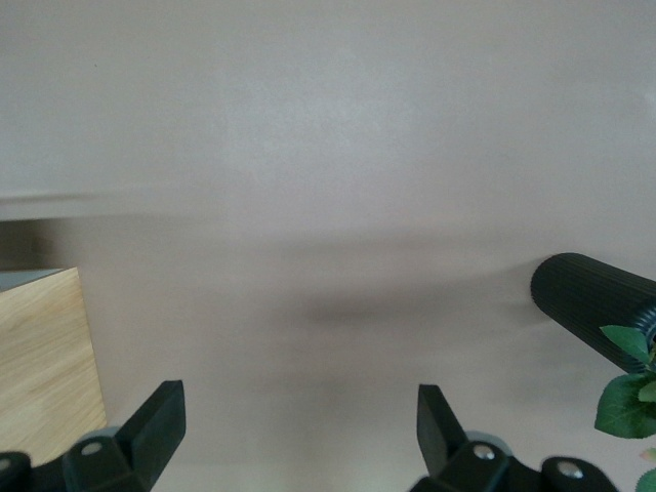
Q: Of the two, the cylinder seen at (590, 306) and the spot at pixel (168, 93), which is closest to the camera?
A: cylinder seen at (590, 306)
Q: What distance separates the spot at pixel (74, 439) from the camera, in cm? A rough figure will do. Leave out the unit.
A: 53
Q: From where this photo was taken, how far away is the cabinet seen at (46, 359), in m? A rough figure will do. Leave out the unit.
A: 0.50
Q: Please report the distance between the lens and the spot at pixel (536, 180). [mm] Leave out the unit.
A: 519
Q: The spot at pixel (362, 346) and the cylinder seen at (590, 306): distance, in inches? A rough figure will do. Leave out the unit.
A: 11
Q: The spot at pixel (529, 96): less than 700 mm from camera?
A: Yes
